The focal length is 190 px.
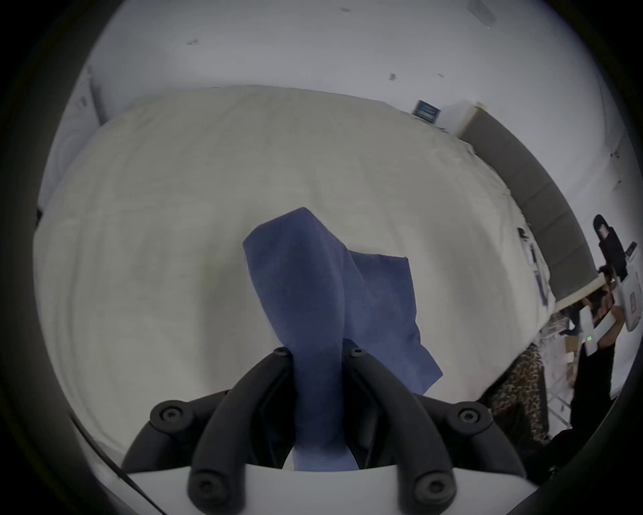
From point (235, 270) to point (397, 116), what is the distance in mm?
927

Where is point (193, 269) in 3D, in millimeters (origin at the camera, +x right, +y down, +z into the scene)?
(-161, 15, 202)

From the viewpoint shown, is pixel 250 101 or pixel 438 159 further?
pixel 438 159

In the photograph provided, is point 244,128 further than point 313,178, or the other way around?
point 244,128

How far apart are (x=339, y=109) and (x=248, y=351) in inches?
28.41

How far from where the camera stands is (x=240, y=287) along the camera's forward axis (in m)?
0.209

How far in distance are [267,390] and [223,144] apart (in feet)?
1.370

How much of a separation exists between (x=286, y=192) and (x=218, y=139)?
8.81 inches

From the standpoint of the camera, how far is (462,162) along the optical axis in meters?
0.600

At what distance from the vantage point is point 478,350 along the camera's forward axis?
24.7 centimetres

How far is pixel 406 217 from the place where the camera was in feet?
1.088

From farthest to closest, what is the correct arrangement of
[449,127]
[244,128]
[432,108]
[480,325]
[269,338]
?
[449,127]
[432,108]
[244,128]
[480,325]
[269,338]

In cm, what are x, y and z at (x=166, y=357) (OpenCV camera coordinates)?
(-17.9, 11.5, 15.0)

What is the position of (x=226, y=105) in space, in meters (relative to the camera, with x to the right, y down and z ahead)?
(-0.294, -0.468, 0.408)

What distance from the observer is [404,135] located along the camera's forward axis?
1.795 ft

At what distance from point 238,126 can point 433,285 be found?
53.1 cm

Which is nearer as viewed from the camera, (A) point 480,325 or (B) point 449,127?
(A) point 480,325

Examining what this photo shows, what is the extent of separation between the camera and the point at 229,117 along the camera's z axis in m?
0.370

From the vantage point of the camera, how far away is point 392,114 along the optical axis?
67.0 cm

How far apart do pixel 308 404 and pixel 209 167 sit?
1.189 ft

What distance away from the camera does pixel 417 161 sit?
46.4 cm

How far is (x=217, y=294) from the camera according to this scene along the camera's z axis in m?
0.199

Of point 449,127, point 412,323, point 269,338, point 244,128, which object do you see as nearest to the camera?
point 269,338
